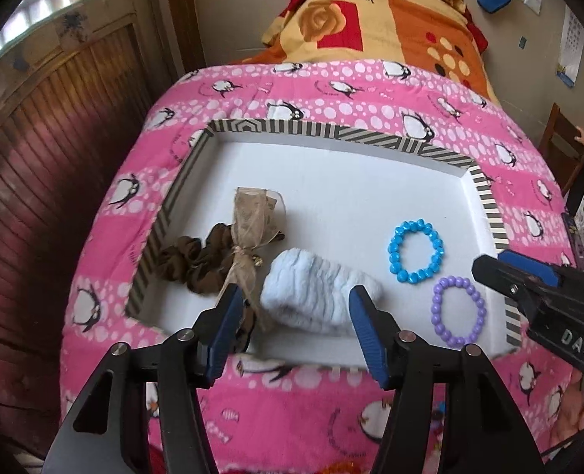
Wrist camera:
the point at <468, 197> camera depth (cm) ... 23.1
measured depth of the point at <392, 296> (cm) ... 18.1
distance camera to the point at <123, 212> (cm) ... 21.2
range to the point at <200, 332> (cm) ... 8.0
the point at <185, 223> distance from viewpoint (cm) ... 21.0
